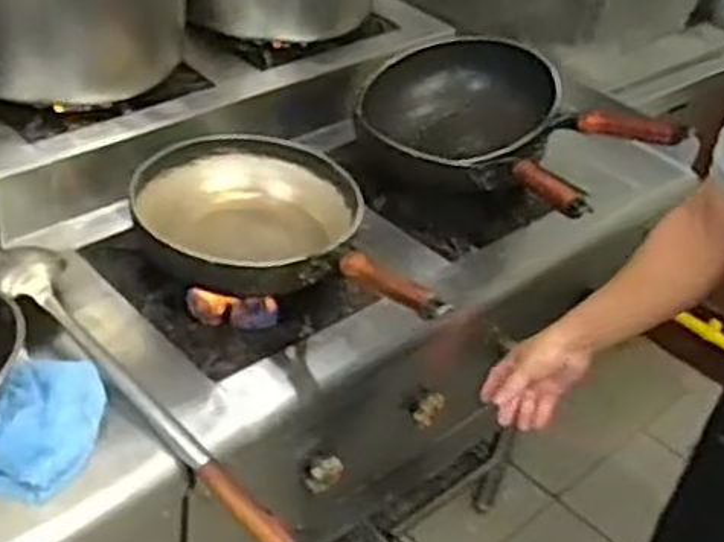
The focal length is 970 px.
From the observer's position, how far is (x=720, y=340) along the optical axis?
227.9 cm

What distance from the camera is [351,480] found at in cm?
136.9

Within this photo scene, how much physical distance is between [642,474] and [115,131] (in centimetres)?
131.0

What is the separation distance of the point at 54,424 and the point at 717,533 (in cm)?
70.9

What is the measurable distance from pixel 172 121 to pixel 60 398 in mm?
535

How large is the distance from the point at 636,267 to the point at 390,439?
0.396 metres

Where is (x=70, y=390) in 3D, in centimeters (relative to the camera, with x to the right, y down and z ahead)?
(-29.7, 12.1, 96.5)

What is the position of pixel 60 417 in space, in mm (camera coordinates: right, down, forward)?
(-298, 144, 937)

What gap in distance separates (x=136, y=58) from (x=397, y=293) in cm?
58.7

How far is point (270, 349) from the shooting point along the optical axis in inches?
43.18

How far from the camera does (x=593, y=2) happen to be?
1.662 m

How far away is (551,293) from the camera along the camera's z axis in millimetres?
1429

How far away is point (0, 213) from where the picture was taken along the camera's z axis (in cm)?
117.9

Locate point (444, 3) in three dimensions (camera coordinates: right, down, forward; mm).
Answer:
(156, -527, 1909)

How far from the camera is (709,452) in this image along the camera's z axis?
1098mm

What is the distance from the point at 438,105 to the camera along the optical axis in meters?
1.478

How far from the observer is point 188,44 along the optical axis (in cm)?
143.6
